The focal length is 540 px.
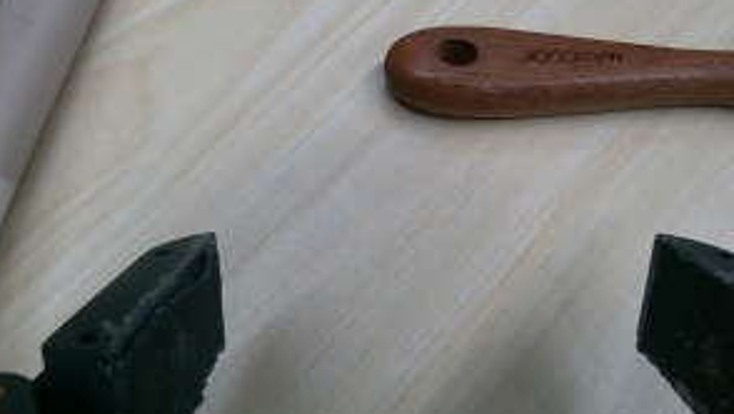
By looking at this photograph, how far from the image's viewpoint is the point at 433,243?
12.8 cm

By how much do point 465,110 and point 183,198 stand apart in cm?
7.3

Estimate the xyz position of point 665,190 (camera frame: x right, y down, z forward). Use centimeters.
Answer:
(7.6, -0.4, 13.5)

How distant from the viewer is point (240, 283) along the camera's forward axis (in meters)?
0.123

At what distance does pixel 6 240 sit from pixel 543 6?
15.5 cm

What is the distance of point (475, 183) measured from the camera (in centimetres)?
13.5

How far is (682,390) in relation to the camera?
8.2 cm

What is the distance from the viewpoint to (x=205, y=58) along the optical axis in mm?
151

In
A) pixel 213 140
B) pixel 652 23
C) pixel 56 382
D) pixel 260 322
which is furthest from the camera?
pixel 652 23

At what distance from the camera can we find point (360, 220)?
5.13 inches

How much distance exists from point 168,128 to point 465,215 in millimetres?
78

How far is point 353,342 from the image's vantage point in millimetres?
118

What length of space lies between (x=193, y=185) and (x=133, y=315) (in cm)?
7.0

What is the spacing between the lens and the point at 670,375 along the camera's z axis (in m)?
0.084

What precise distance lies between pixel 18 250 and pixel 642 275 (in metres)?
0.145

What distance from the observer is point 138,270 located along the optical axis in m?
0.079

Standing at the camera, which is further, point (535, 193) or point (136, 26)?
point (136, 26)

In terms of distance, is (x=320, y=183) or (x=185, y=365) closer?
(x=185, y=365)

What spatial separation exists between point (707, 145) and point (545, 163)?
0.045m

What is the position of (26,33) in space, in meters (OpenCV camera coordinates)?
(-0.080, -0.040, 0.130)

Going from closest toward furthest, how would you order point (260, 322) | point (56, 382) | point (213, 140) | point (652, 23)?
point (56, 382)
point (260, 322)
point (213, 140)
point (652, 23)

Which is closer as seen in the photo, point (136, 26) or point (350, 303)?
point (350, 303)

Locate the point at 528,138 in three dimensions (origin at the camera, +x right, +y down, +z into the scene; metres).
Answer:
(0.042, -0.018, 0.141)
